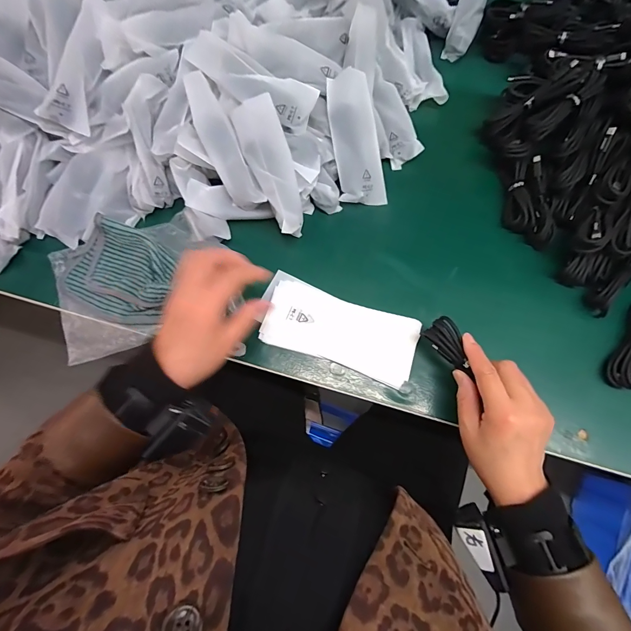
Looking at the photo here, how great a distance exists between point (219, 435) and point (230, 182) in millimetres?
289

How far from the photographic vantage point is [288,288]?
41.0 cm

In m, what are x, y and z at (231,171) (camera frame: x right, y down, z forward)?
(-0.098, -0.169, 0.396)

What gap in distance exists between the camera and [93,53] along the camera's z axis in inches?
15.06

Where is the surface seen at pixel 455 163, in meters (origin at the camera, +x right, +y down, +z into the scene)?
(0.195, -0.211, 0.470)

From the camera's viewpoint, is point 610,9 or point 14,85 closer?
point 14,85

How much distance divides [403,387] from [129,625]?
301mm

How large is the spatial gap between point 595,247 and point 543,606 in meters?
0.35

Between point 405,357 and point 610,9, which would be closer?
point 405,357

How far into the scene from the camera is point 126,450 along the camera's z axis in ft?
0.99

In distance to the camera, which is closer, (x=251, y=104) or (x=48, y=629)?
(x=48, y=629)

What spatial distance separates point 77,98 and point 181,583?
47.7 centimetres

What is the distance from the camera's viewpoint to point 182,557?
179mm

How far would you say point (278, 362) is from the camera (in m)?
0.40

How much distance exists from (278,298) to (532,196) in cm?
33.3

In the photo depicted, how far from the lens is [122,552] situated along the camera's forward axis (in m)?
0.18

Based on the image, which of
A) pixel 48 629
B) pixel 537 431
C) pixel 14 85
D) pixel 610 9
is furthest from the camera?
pixel 610 9

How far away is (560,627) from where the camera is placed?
269 mm

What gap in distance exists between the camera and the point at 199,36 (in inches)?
15.03

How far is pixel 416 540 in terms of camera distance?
23.2 centimetres

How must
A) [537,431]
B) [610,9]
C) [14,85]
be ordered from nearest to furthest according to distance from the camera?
[537,431]
[14,85]
[610,9]

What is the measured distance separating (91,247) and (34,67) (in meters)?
0.22

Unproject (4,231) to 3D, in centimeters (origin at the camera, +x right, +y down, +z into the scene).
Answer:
(-37.3, -10.1, 40.6)
